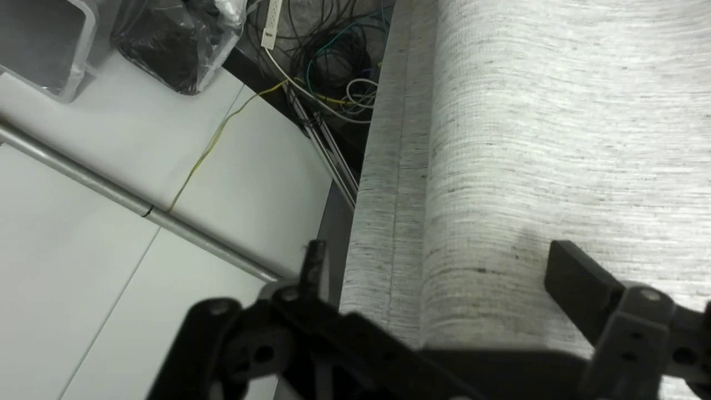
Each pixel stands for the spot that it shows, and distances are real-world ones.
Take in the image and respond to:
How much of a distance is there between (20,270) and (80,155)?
372 mm

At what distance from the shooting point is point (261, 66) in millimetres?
2005

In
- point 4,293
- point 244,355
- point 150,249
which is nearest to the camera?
point 244,355

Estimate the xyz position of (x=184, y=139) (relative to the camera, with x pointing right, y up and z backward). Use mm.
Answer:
(-649, 228, -1528)

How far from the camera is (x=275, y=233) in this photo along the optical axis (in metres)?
1.673

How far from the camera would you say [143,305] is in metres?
1.211

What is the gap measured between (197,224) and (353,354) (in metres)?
1.455

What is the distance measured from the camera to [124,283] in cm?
119.7

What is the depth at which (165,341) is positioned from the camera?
1.219m

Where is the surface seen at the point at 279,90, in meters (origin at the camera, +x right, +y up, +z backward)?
(-0.387, 0.544, -2.009)

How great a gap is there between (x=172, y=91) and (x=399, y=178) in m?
1.460

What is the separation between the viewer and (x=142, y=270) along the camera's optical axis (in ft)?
4.068

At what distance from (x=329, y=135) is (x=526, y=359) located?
6.682ft

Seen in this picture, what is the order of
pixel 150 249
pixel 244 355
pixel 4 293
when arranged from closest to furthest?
1. pixel 244 355
2. pixel 4 293
3. pixel 150 249

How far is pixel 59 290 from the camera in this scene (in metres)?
1.087

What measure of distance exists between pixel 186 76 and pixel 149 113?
0.188 metres

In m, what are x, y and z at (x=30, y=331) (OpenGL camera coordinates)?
(-0.817, -0.329, -1.021)

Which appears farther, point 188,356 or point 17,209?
point 17,209

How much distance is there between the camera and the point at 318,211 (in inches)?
75.45

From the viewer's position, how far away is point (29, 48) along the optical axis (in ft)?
3.741

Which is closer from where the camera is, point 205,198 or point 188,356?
point 188,356

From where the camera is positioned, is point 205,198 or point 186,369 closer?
point 186,369

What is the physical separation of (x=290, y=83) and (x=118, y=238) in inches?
44.02
